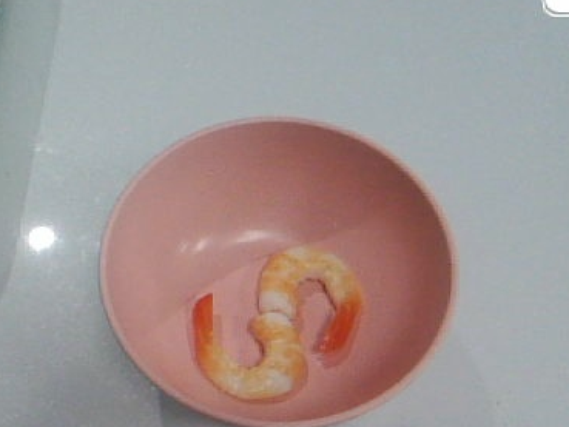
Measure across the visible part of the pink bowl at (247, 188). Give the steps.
True span ≈ 12.7 cm
Opposite edges: (123, 195), (430, 349)
Apparent span = √((430 − 123)² + (349 − 195)²) = 343 px
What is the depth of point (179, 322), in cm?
31.1
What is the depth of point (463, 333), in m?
0.326
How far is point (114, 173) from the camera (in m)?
0.383
